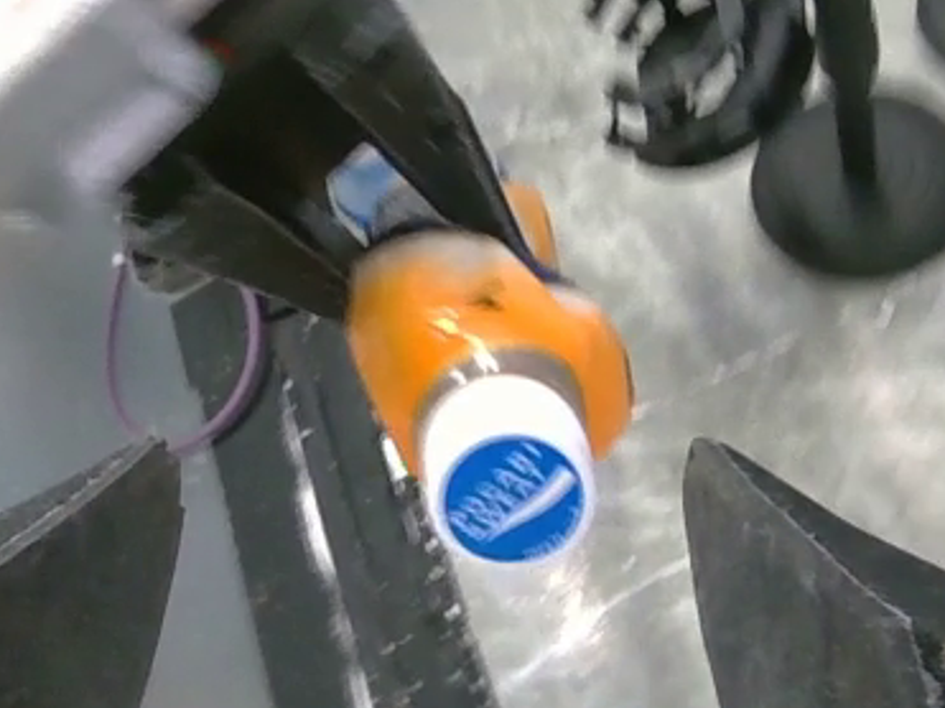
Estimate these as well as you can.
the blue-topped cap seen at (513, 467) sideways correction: right 0.013 meters
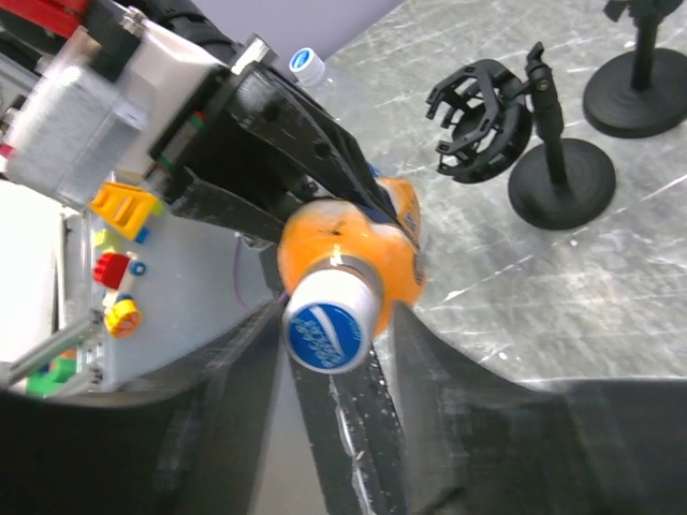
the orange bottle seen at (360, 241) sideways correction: right 0.008 meters
